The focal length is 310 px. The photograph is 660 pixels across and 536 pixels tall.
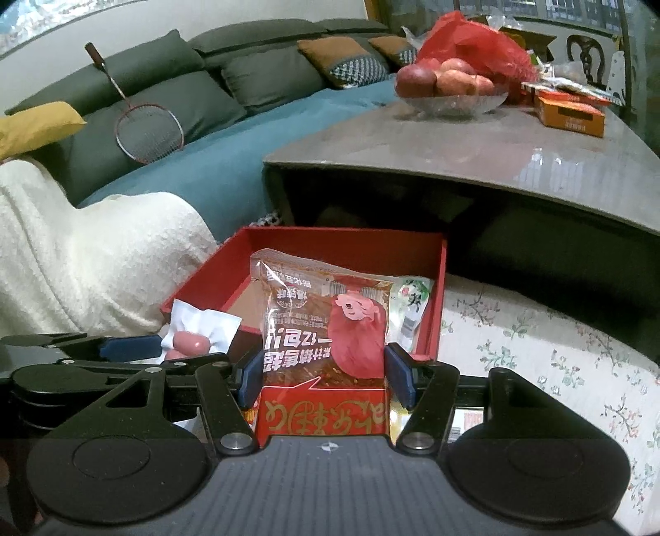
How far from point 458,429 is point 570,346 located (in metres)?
0.166

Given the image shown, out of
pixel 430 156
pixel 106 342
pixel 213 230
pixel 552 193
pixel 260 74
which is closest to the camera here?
pixel 106 342

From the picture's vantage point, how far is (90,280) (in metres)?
0.284

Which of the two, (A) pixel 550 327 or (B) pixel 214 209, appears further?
(B) pixel 214 209

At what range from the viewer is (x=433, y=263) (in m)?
0.358

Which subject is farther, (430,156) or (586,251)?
(430,156)

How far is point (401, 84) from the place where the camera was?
469mm

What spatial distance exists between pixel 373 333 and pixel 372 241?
0.242m

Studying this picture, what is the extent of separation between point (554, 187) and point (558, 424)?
0.267 metres

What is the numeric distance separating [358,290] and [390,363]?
4.4cm

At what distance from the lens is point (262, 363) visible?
0.123 meters

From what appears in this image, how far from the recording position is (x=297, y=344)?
0.132 metres

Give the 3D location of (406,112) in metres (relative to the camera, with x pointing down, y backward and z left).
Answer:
(-0.342, -0.557, -0.160)

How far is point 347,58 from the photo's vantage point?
112.6cm

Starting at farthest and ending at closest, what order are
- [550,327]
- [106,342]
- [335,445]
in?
[550,327]
[106,342]
[335,445]

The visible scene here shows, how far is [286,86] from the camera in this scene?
1094 millimetres

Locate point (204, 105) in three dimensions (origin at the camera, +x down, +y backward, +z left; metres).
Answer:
(-0.589, -0.867, 0.424)

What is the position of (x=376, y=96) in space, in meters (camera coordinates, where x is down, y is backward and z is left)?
(-0.528, -0.774, -0.138)

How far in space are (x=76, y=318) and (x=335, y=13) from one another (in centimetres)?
242.4

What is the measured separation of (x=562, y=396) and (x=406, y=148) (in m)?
0.338

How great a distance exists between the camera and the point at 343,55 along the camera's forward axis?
1127 millimetres

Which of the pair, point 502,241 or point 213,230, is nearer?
point 502,241

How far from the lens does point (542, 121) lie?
41.0 cm
